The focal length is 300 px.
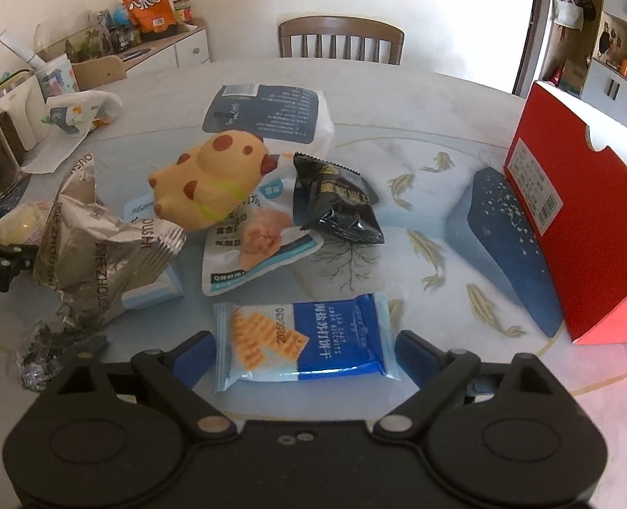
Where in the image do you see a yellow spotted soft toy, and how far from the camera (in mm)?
[214,184], 161 mm

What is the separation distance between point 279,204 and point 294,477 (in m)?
0.186

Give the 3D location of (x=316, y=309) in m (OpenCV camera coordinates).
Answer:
(0.001, 0.026, 0.144)

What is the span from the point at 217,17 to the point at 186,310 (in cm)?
122.0

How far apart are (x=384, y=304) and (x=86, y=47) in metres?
1.030

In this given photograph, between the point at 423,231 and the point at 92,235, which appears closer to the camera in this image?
the point at 92,235

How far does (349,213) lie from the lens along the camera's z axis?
0.182 metres

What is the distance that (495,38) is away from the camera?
0.848 meters

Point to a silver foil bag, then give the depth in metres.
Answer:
(105, 245), 0.128 metres

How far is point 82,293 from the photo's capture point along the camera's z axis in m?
0.129

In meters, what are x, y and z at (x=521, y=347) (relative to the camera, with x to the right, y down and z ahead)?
(0.128, 0.056, 0.152)

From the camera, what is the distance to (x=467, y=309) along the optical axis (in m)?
0.170

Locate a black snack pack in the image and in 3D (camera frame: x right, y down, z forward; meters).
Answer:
(337, 204), at (0.014, -0.029, 0.180)

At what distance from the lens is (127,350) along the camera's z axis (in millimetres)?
148

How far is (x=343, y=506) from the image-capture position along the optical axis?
36 millimetres

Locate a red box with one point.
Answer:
(581, 228)

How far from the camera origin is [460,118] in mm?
354

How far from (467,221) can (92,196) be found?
262 millimetres

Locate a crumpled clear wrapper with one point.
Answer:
(51,348)

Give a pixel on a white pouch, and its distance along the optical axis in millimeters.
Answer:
(254, 245), 183 millimeters

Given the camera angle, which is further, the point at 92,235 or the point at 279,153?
the point at 279,153

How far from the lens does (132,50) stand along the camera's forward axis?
27.08 inches

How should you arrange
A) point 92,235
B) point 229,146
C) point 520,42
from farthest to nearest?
1. point 520,42
2. point 229,146
3. point 92,235
